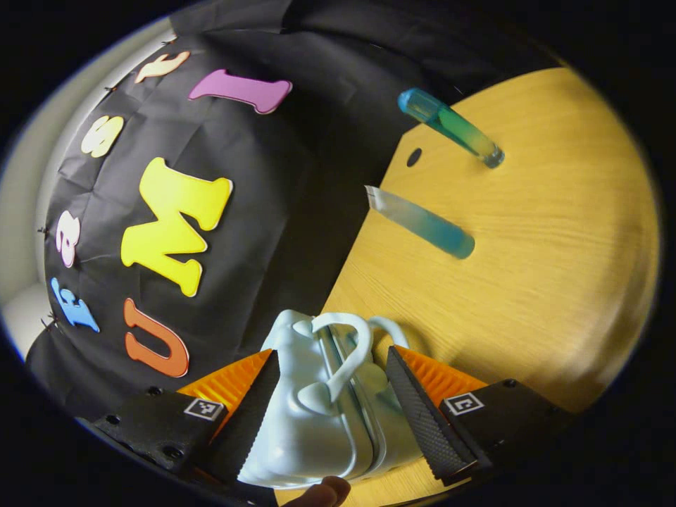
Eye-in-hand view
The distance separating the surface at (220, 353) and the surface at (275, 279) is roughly 31.7cm.
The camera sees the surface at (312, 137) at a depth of 48.0cm.
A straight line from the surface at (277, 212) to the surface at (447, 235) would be 40.4cm long.
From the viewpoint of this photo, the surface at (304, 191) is 50.4cm away.
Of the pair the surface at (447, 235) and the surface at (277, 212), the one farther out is the surface at (277, 212).
